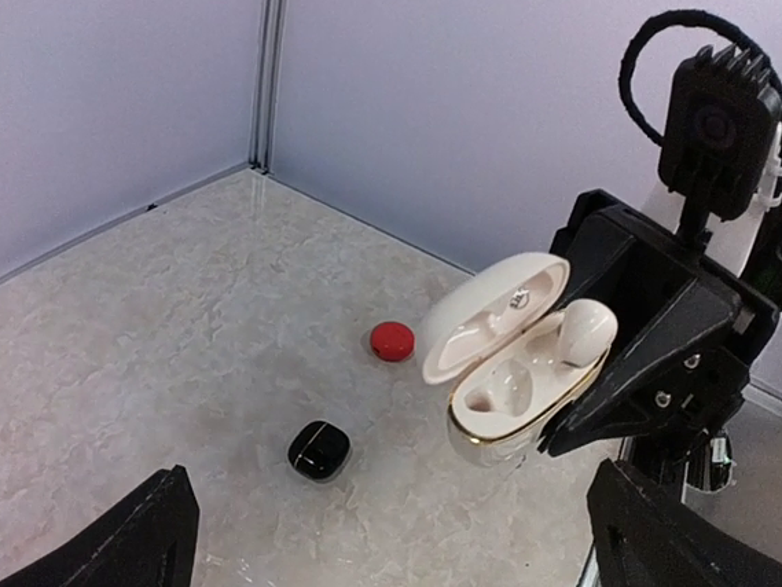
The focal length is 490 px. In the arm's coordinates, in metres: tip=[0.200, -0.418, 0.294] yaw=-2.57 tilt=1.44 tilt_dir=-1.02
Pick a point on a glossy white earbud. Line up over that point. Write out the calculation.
Glossy white earbud: pixel (590, 326)
Where the gripper would land: below the image
Gap right in the image ≈ 0.050 m
Gap up in the image ≈ 0.039 m
Image right, in the arm's axes = (cos(yaw), sin(yaw)) = (cos(-2.57), sin(-2.57)) = (-0.841, -0.541)
Image up, in the arm's axes = (-sin(yaw), cos(yaw)) = (0.541, -0.841)
Move = gap right * image right + gap up * image up = 0.050 * (-0.841, -0.541) + 0.039 * (0.541, -0.841) = (-0.021, -0.060) m
New position = tip + move = (0.200, -0.418) + (-0.021, -0.060) = (0.179, -0.478) m
Length of the move = sqrt((-0.021)^2 + (-0.060)^2) = 0.064 m
Lined up already (within 0.02 m)? 0.064 >= 0.02, so no
